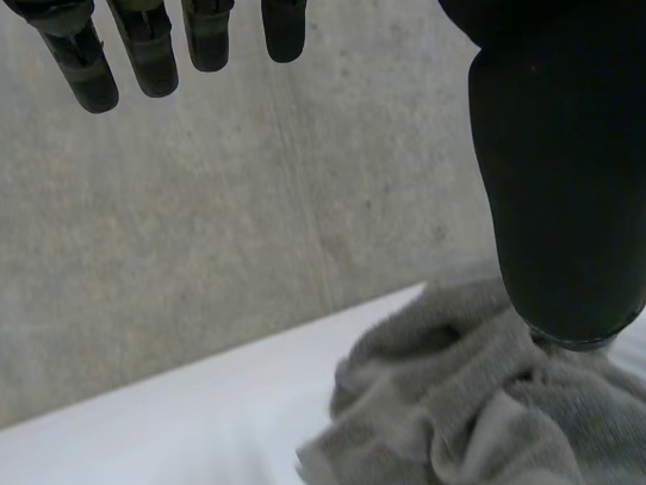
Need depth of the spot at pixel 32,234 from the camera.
23.4 inches.
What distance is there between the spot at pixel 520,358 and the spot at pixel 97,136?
22.0 inches.
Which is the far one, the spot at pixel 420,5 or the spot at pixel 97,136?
The spot at pixel 420,5.
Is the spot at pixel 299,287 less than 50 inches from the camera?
Yes.
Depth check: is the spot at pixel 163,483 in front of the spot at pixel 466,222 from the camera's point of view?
Yes.
